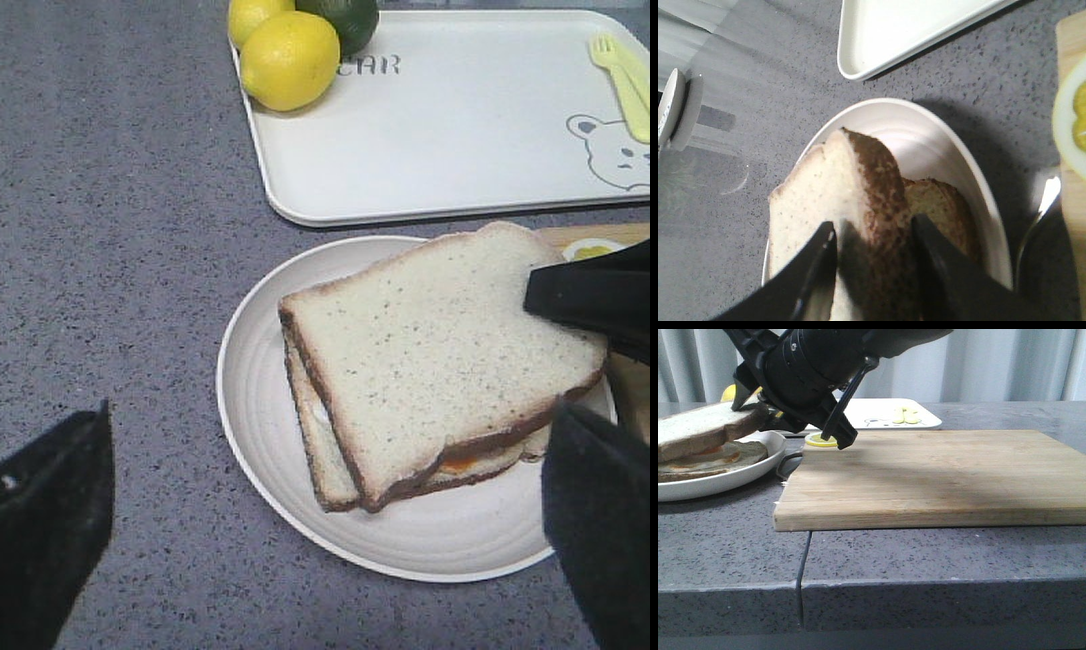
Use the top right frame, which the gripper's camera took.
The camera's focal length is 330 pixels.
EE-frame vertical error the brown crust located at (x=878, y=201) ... up 18 millimeters
